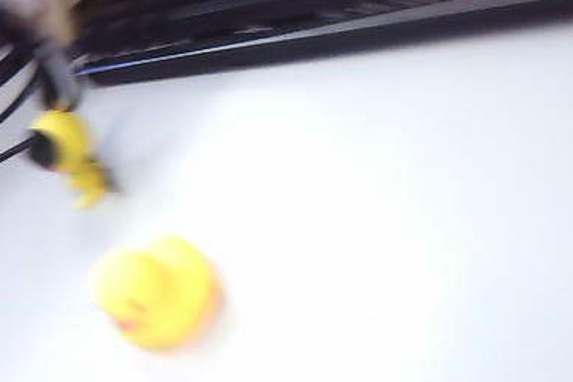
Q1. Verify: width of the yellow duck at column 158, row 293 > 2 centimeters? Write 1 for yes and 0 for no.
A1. 1

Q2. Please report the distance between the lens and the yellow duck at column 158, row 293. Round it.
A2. Maybe 26 centimeters.

